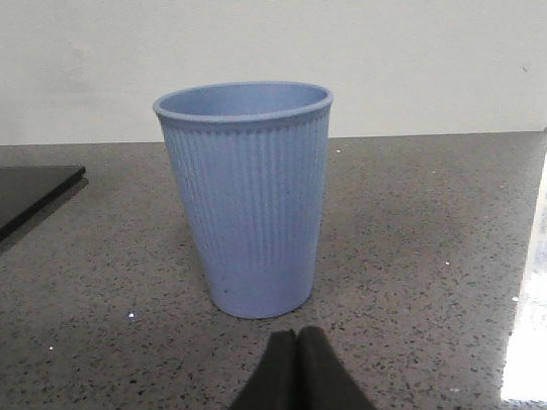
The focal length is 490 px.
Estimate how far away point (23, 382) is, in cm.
22.1
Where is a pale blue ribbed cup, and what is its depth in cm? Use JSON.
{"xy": [248, 141], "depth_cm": 20.2}
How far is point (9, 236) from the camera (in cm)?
35.9
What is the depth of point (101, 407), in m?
0.206
